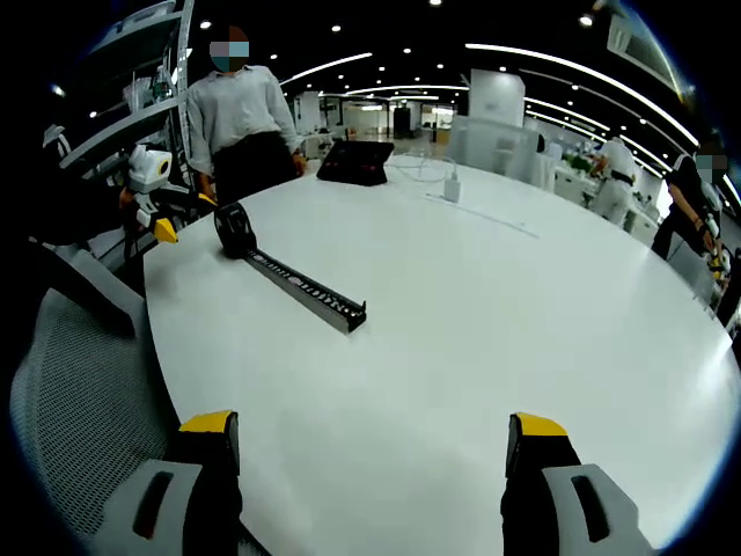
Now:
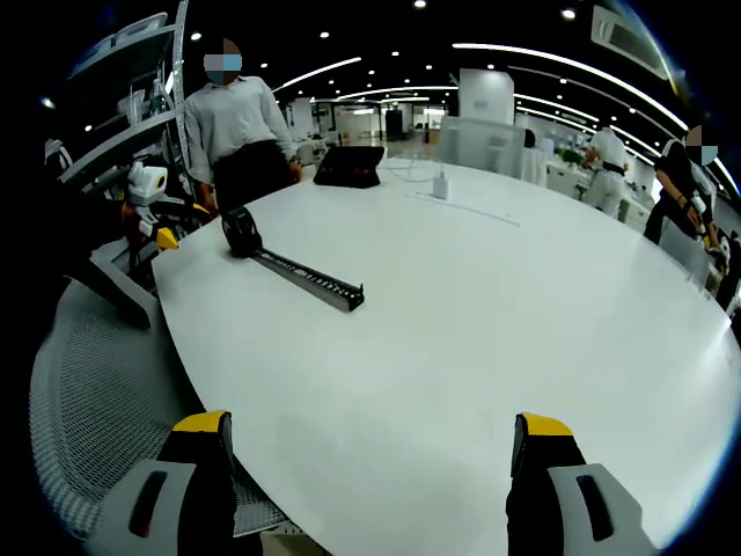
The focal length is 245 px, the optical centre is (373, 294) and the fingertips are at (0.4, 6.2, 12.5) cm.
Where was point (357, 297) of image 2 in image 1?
[358, 317]
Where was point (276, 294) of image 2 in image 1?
[267, 303]
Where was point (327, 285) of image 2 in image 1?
[324, 299]
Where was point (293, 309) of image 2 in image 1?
[285, 324]
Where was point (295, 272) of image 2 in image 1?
[290, 280]
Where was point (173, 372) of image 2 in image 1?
[153, 382]
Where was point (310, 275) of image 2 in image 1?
[306, 284]
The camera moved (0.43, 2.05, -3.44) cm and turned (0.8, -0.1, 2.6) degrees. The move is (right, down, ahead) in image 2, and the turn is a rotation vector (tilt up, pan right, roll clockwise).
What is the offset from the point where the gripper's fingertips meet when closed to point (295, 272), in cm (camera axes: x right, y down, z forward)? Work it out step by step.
Same point in image 1: (290, 280)
Lens distortion: small
With the camera's turn undone = (290, 280) rotated by (-0.8, 0.1, -2.6) degrees = (290, 287)
Disparity in y = 287 - 272 = 15 px
Pixels from centre = 287 - 294 = -7 px
Depth = (focal length · move down - pixels from centre · move ahead) / disparity = (245 · 2.05 - (-7) · (-3.44)) / 15 = (502.25 - 24.08) / 15 = 478.17 / 15 = 31.9 cm
Right of the camera ≈ -10.5 cm
Down from the camera ≈ -3.0 cm
From the fingertips = (right, down, depth) - fingertips = (-10.5, -3.0, 31.9) - (0.4, 6.2, 12.5) = (-10.9, -9.2, 19.4) cm
Between the fingers? no
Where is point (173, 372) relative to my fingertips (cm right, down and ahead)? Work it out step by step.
Same point in image 1: (153, 382)
Lens distortion: too large to triangulate
Depth by eye ≈ 21.6 cm
Right of the camera ≈ -24.8 cm
Down from the camera ≈ 9.6 cm
From the fingertips = (right, down, depth) - fingertips = (-24.8, 9.6, 21.6) - (0.4, 6.2, 12.5) = (-25.2, 3.4, 9.1) cm
Between the fingers? no
